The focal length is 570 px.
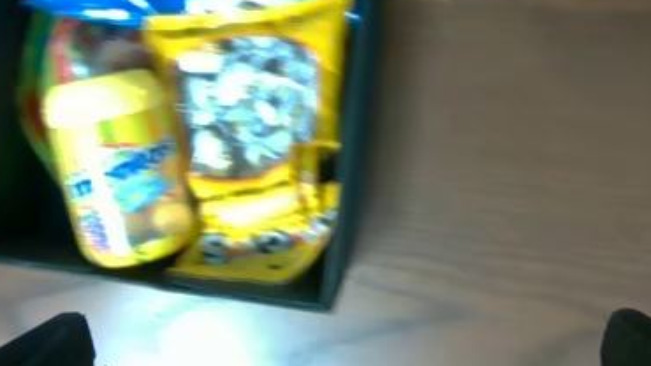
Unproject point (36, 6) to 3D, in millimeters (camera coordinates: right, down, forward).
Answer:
(-159, -97, 311)

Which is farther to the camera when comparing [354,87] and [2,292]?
[2,292]

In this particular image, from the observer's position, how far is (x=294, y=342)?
1.164 ft

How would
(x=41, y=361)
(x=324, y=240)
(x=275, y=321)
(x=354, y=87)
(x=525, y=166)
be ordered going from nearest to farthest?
(x=41, y=361) → (x=354, y=87) → (x=324, y=240) → (x=525, y=166) → (x=275, y=321)

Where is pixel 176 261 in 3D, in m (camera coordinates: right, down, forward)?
(-0.080, 0.042, 0.312)

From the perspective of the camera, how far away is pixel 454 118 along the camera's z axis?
0.335m

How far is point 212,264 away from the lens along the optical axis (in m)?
0.317

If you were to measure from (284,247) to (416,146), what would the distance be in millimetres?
99

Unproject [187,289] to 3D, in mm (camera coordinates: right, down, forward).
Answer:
(-66, 51, 279)

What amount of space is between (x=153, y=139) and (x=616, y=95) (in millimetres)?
258

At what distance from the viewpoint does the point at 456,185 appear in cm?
33.7

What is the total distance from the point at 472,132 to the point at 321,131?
99 millimetres

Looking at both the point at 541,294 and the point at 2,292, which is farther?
the point at 2,292

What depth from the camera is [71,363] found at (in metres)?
0.091

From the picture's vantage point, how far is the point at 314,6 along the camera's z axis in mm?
293

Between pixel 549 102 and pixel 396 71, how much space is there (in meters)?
0.091

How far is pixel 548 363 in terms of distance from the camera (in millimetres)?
337

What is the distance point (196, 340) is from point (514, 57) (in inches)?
10.18

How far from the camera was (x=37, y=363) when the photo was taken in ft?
0.267

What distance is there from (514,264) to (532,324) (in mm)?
37

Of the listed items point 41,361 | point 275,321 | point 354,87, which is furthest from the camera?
point 275,321

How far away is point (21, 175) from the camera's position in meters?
0.334

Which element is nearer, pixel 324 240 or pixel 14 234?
pixel 324 240
